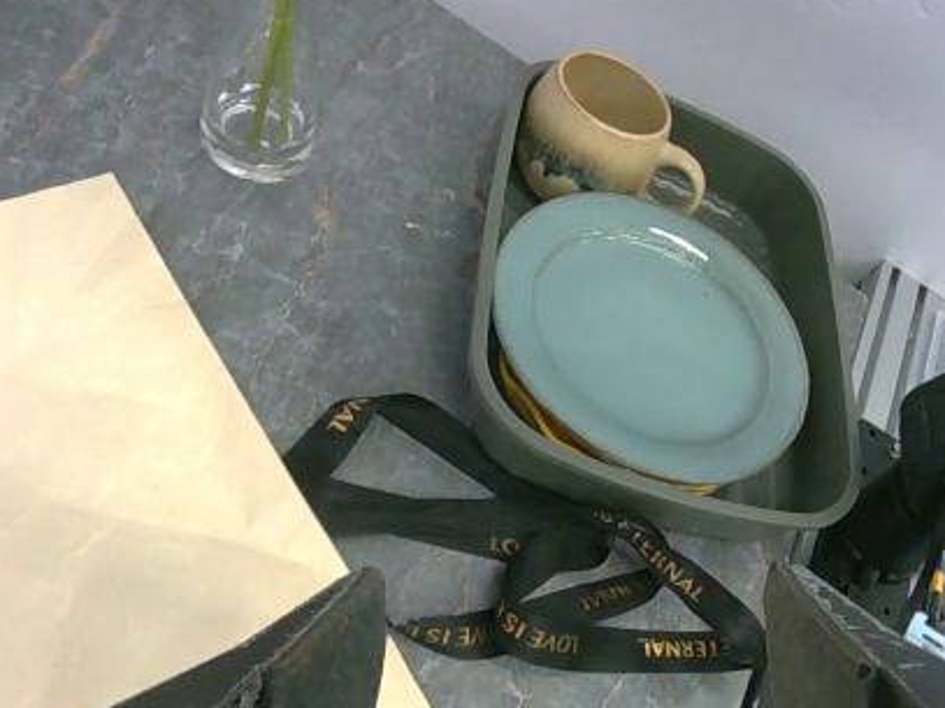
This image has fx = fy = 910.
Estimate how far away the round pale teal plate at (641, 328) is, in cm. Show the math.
True size: about 21.8 cm
Opposite edges: (514, 227), (786, 445)
Apparent size = sqrt((786 - 514)^2 + (445 - 227)^2) = 349 px
Distance from the camera = focal length * true size / apparent size = 910 * 21.8 / 349 = 56.8 cm
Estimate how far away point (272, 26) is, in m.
0.506
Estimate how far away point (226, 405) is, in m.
0.479
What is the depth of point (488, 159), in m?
0.668
